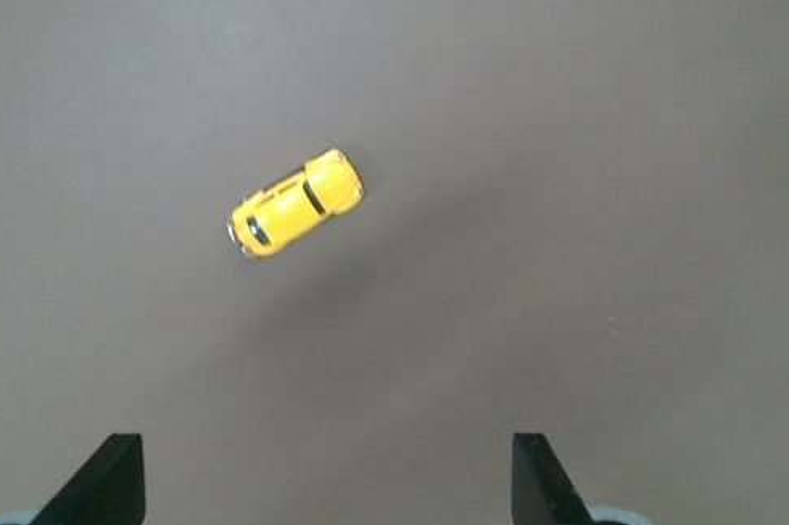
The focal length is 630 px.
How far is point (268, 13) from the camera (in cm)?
48.0
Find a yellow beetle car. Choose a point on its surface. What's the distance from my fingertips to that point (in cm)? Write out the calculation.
Where the fingertips would meet: at (329, 444), depth ≈ 16.4 cm
Yellow beetle car: at (287, 210), depth ≈ 48.0 cm
Ahead = object depth − fingertip depth = 48.0 − 16.4 = 31.6 cm
Right of the fingertips ≈ -5.2 cm
Down from the fingertips ≈ -6.1 cm
Straight-line distance = √(ahead² + right² + down²) = √(31.6² + (-5.2)² + (-6.1)²) = 32.6 cm
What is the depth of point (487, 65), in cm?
50.6
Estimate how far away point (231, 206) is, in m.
0.504
